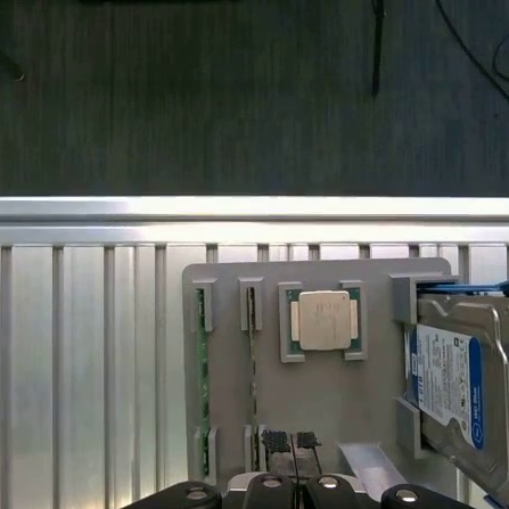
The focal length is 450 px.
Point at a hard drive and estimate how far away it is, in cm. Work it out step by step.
Pixel: (492, 415)
Edge pixels: (482, 295), (489, 493)
Span in the image = sqrt((489 - 482)^2 + (493 - 295)^2) = 198 px
Real span: about 10.0 cm
Depth = focal length * real span / span in the image = 450 * 10.0 / 198 = 22.7 cm
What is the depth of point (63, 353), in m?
0.344
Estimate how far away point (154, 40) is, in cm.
118.8
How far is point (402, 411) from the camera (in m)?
0.331
